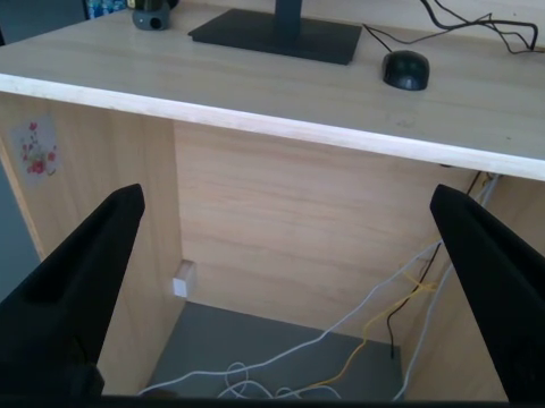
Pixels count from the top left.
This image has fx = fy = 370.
For the spot at (218, 28) versus the spot at (354, 159), the deeper object is the spot at (354, 159).
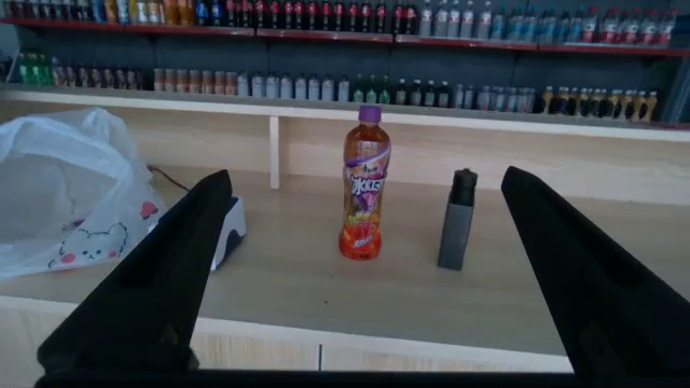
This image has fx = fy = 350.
For the spot at (615, 71) versus the spot at (183, 116), the deeper object is the spot at (615, 71).
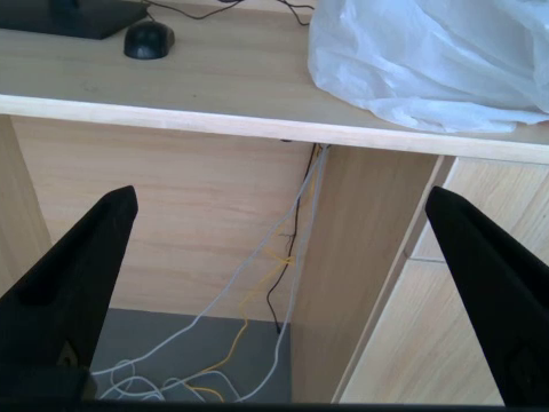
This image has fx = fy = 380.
For the spot at (374, 159) versus the spot at (531, 231), the deeper object is the spot at (374, 159).
